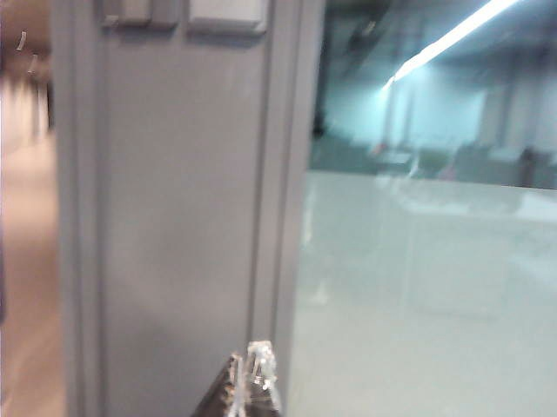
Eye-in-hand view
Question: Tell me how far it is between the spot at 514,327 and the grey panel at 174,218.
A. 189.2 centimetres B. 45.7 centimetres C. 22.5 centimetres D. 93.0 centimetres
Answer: B.

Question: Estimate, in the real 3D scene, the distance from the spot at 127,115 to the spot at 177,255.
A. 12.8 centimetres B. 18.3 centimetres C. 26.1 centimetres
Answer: B.

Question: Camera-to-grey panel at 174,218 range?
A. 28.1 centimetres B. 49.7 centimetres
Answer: B.

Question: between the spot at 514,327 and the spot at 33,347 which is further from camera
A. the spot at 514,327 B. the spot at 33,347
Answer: B.

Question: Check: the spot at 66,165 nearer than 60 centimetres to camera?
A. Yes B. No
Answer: A.

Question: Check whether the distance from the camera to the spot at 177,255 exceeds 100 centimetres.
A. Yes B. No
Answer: B.

